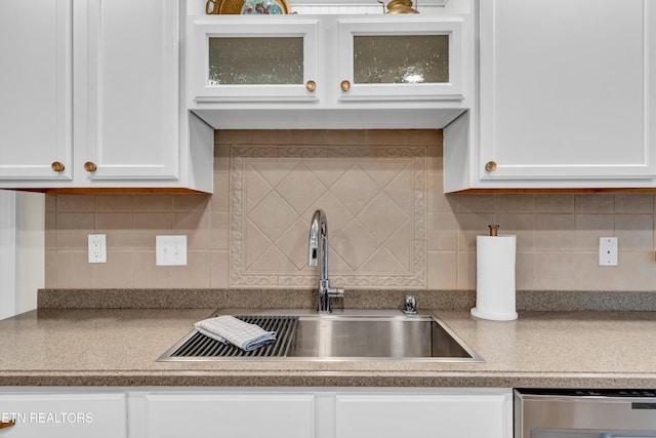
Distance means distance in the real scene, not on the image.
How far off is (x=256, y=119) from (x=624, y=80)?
1.22 metres

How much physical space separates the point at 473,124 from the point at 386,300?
2.41 ft

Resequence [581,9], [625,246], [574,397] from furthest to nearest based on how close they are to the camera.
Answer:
[625,246] > [581,9] > [574,397]

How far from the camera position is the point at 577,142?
128 centimetres

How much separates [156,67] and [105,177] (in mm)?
397

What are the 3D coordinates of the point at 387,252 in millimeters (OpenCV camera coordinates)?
(242, 137, 1611)

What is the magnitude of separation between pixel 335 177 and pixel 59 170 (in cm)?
96

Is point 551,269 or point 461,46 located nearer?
point 461,46

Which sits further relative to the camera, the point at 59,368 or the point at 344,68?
the point at 344,68

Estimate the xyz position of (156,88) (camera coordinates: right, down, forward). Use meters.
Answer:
(-0.55, -0.42, 1.29)

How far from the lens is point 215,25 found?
1293 millimetres

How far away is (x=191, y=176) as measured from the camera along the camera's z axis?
137 cm

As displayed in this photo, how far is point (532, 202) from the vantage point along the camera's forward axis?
62.8 inches

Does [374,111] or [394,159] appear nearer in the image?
[374,111]

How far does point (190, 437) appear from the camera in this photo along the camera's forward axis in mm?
975

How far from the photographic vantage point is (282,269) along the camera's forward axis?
1620mm

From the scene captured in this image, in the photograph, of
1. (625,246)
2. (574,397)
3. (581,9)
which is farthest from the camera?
(625,246)

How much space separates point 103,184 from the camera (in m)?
1.32

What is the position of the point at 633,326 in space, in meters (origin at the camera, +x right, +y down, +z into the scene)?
(1.03, 0.36, 1.34)

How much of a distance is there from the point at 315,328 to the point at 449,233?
25.8 inches

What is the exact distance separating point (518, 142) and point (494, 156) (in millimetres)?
87

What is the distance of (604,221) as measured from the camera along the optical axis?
5.21 ft

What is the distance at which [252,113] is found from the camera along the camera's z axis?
4.50 feet
